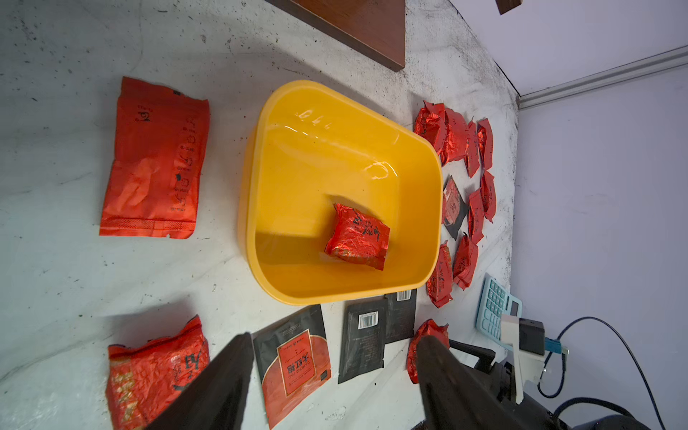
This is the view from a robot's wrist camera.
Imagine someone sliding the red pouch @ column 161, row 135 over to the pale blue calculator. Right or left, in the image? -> right
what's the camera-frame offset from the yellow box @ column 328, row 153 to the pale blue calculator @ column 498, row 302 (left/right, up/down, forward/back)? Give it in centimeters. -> right 39.1 centimetres, down 26.3 centimetres and forward 29.8 centimetres
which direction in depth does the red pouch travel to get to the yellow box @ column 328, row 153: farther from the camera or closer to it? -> farther
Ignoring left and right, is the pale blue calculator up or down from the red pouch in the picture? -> down
